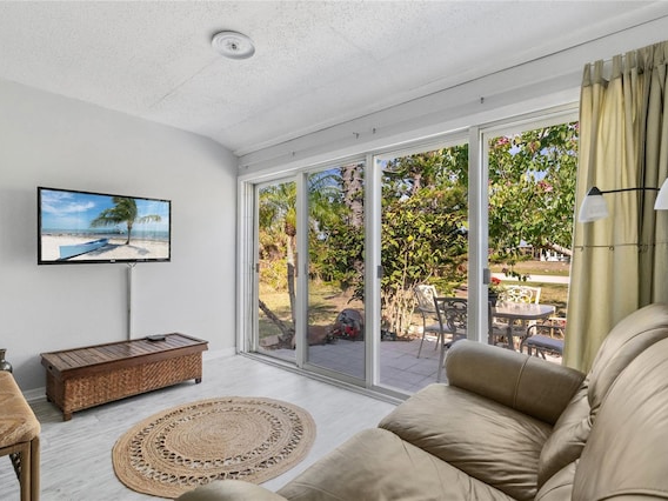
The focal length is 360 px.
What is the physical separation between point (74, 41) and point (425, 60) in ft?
7.31

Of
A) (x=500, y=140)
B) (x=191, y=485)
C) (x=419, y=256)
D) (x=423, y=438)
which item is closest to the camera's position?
(x=423, y=438)

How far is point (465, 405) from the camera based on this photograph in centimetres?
169

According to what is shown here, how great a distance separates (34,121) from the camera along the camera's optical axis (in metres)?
2.95

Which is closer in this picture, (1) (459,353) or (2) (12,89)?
(1) (459,353)

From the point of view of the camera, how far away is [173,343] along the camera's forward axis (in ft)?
10.9

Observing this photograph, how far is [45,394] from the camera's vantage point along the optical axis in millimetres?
2975

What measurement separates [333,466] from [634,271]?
1.76 metres

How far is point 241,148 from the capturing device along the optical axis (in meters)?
4.27

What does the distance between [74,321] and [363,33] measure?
3.26 metres

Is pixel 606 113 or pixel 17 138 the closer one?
pixel 606 113

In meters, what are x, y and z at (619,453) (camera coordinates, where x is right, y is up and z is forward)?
(0.51, -0.36, 0.64)

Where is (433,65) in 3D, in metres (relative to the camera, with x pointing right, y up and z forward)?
(0.68, 1.26, 2.46)

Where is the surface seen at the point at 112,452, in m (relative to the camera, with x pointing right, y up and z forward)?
(-1.34, -1.22, 2.18)

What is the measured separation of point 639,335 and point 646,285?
2.67 feet

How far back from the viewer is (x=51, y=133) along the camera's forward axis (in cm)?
303

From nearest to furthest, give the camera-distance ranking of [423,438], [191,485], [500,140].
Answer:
[423,438] → [191,485] → [500,140]

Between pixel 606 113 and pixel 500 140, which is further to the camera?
pixel 500 140

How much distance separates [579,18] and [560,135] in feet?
2.11

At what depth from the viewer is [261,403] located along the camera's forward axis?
286 cm

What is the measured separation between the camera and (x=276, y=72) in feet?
8.56

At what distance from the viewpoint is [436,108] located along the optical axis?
2725mm

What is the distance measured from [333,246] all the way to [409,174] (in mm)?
1015
